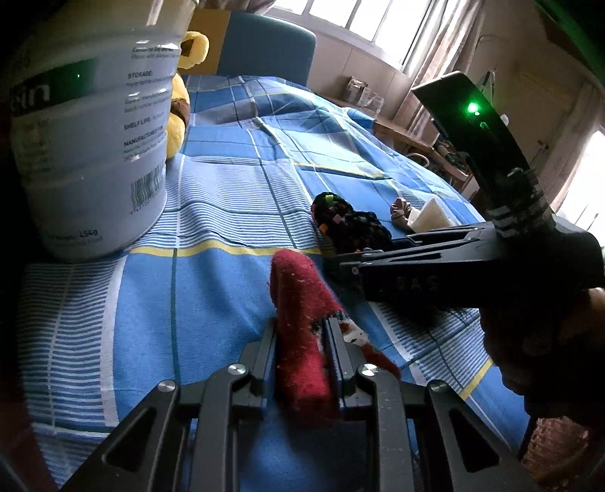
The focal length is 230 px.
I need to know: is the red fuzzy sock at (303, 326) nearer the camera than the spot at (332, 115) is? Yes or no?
yes
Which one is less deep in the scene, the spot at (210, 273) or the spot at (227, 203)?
spot at (210, 273)
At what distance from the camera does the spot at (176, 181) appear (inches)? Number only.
7.3
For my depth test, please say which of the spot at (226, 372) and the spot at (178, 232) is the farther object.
spot at (178, 232)
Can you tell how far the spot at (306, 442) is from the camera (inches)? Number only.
3.4
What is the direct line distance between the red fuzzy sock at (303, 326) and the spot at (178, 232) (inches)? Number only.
4.5
